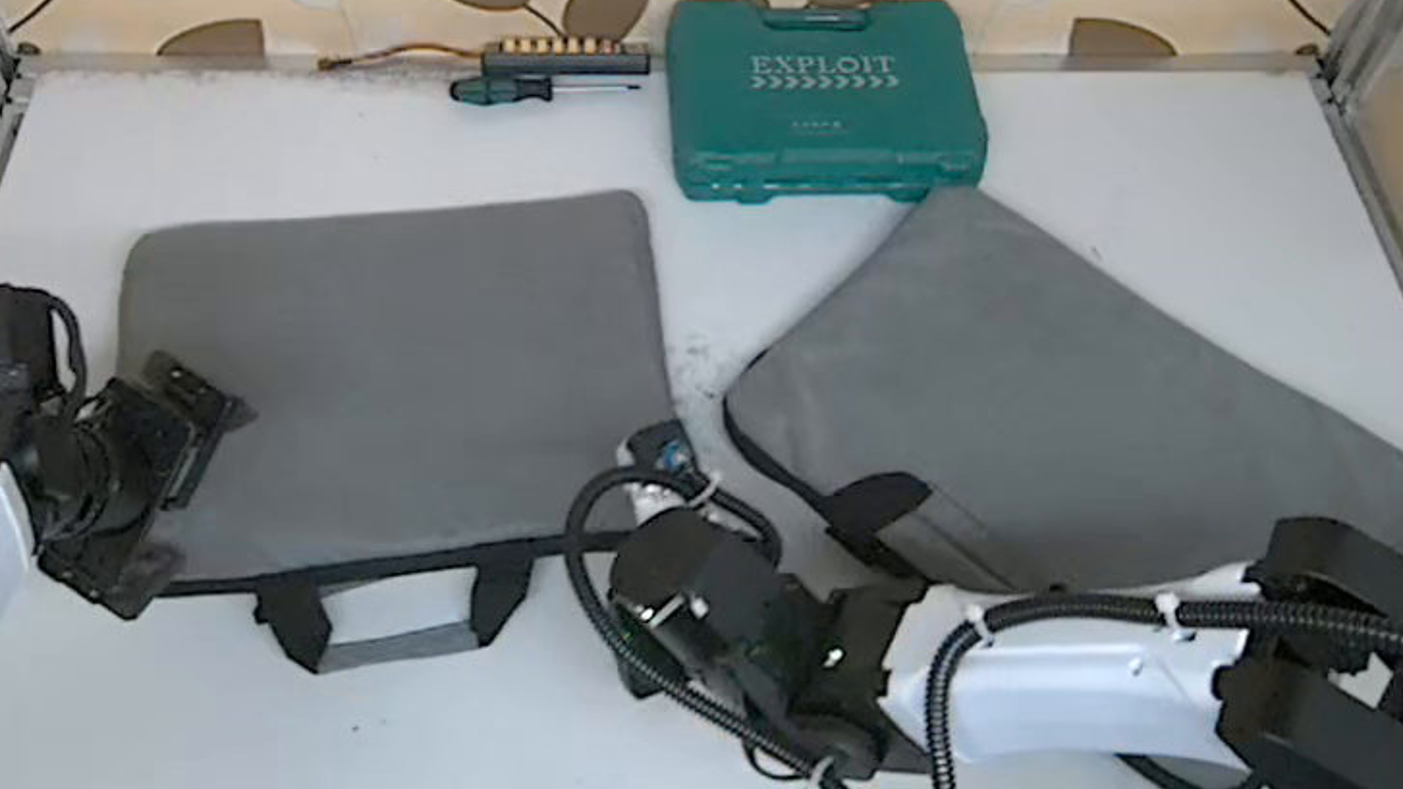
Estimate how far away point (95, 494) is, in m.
0.72
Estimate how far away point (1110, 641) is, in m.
0.54
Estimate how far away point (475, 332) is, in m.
1.04
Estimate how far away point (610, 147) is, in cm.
115.2
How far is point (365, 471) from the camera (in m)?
0.94
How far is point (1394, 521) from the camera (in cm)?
94.8
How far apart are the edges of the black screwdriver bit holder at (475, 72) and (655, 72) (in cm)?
15.3
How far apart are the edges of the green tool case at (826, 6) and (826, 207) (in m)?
0.20
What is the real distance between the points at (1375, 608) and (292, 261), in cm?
77.7
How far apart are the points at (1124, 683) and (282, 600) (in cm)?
56.2
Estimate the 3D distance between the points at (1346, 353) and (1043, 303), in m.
0.22
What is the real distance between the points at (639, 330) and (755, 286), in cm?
10.6
